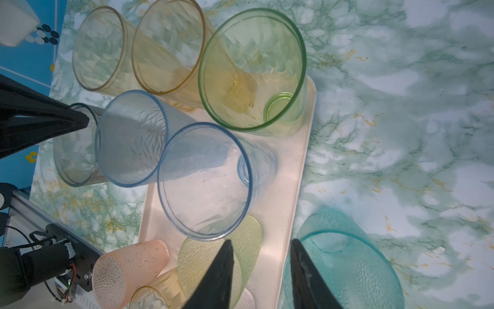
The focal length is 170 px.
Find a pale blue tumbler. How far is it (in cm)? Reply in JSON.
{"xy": [139, 122], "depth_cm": 17.9}
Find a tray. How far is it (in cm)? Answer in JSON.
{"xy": [273, 211], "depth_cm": 25.4}
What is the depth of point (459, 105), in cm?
19.8
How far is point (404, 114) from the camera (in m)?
0.214
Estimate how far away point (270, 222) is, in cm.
25.5
